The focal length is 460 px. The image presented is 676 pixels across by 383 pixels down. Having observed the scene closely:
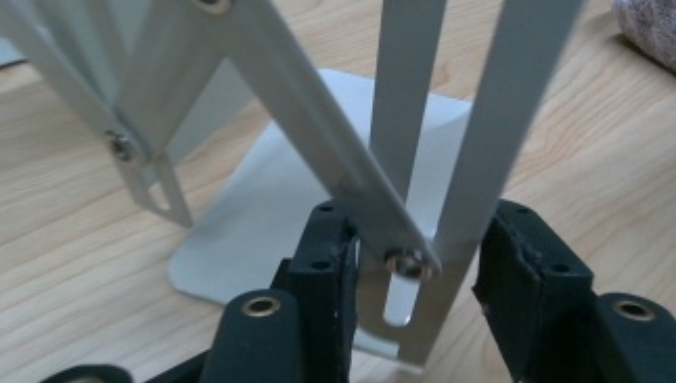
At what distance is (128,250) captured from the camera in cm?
15.3

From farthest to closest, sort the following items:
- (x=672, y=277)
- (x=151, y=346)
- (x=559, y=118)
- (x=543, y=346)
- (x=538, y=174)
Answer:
1. (x=559, y=118)
2. (x=538, y=174)
3. (x=672, y=277)
4. (x=151, y=346)
5. (x=543, y=346)

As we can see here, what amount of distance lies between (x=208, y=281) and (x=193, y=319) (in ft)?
0.044

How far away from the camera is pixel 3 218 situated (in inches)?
6.31

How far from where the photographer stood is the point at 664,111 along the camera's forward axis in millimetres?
225

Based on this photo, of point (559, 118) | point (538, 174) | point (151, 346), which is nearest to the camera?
point (151, 346)

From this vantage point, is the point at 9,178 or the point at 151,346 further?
the point at 9,178

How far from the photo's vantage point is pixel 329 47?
0.814 ft

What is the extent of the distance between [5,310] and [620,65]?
0.306 meters

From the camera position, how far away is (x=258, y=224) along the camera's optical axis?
0.534 feet

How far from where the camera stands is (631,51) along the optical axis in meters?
0.268

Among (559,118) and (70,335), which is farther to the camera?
(559,118)

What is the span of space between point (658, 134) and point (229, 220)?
0.671 feet

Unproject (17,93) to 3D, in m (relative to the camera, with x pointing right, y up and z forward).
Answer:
(-0.137, 0.042, 0.207)

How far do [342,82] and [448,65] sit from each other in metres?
0.061

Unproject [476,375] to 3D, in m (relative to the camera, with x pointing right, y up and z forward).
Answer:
(0.040, -0.054, 0.127)

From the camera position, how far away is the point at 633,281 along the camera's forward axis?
152 millimetres

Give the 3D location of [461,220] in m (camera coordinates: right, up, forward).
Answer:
(0.021, -0.005, 0.074)

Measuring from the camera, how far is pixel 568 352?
0.063m

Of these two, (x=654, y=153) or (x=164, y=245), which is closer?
(x=164, y=245)

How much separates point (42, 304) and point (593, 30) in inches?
12.61

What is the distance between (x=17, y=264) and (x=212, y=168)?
0.069 m

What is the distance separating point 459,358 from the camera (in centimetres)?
13.1
